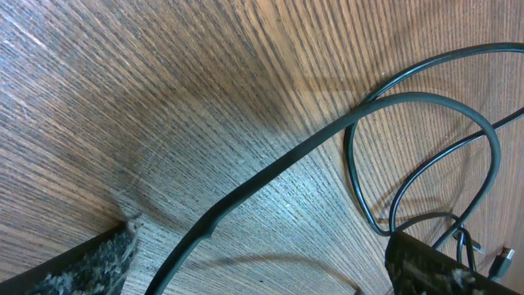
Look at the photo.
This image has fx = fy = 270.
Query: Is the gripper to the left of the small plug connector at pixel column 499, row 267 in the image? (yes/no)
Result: Yes
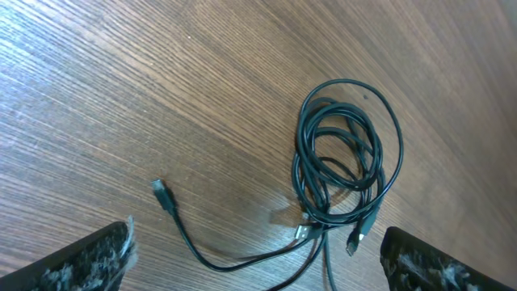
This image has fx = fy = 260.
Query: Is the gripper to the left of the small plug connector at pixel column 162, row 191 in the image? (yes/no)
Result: No
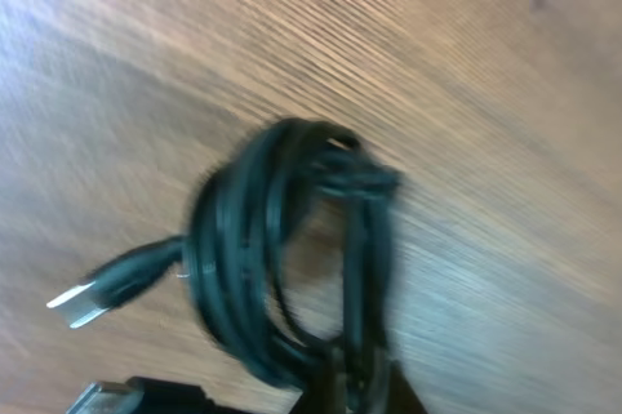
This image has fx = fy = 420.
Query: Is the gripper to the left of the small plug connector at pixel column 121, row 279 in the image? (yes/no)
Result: No
